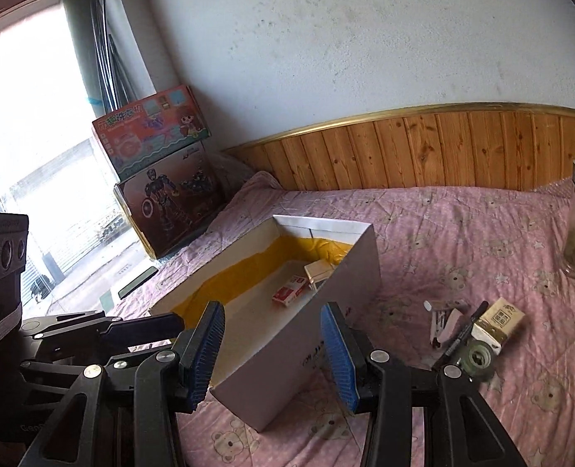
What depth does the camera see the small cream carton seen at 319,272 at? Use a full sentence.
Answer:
In this image, the depth of the small cream carton seen at 319,272 is roughly 427 mm.
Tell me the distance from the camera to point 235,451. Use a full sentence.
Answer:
As far as I can tell, point 235,451 is 226 mm from the camera.
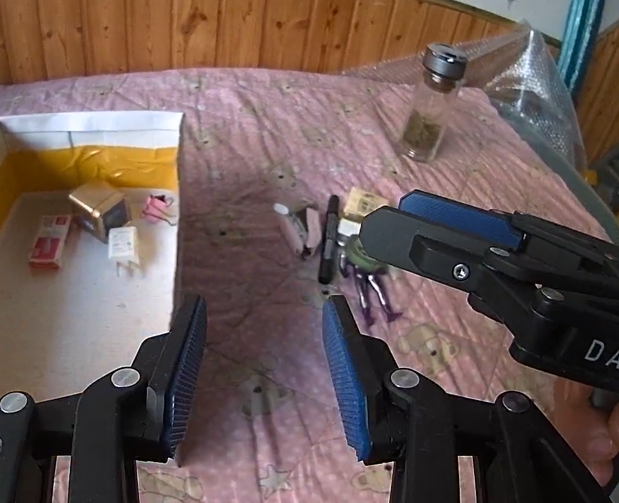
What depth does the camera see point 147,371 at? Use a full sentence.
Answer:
In this image, the depth of point 147,371 is roughly 82 mm.
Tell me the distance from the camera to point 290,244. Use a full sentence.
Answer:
As far as I can tell, point 290,244 is 428 mm from the camera.
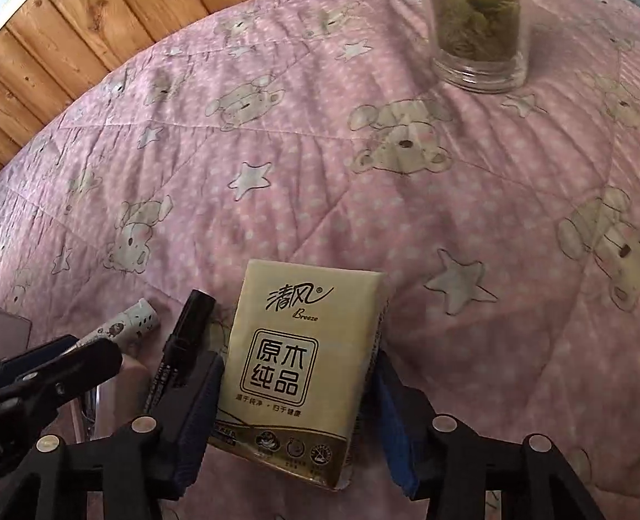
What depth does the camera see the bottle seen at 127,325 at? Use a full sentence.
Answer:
In this image, the depth of the bottle seen at 127,325 is roughly 154 mm.
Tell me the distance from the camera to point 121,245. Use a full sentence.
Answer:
As far as I can tell, point 121,245 is 200 mm from the camera.
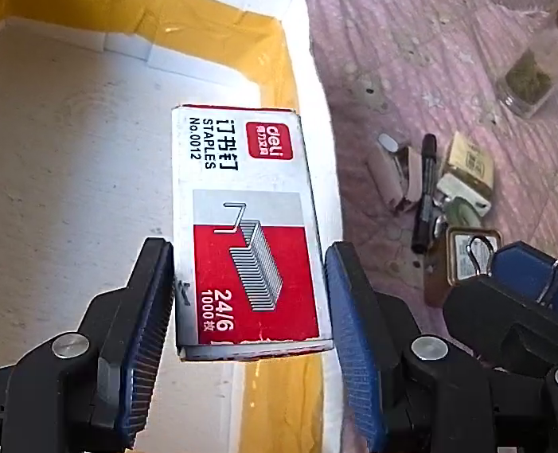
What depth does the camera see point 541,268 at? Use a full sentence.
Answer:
In this image, the depth of point 541,268 is roughly 143 mm.
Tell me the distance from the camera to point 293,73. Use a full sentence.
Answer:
As far as I can tell, point 293,73 is 296 mm from the camera.
